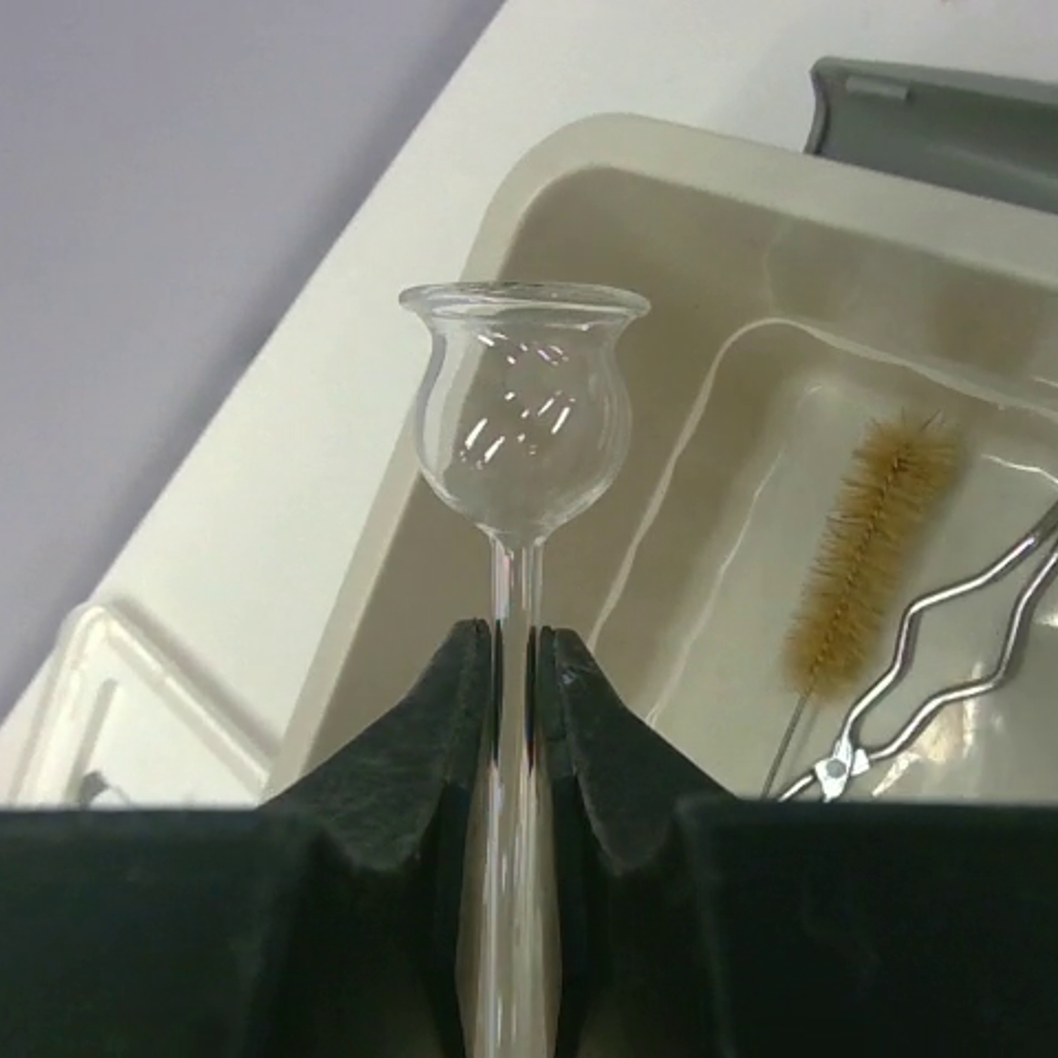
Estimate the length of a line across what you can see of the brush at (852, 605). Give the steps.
True size ~ 2.6 cm
Endpoints: (808, 584), (883, 620)
Size in pixels = sqrt((883 - 808)**2 + (620 - 584)**2) = 83 px
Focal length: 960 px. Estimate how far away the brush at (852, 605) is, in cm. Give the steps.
Distance = focal length * true size / size in pixels = 960 * 2.6 / 83 = 30.1 cm
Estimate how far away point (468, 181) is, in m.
0.417
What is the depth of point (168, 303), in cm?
43.7
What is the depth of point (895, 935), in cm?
3.1
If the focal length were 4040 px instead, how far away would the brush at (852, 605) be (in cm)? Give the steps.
Distance = focal length * true size / size in pixels = 4040 * 2.6 / 83 = 126.6 cm
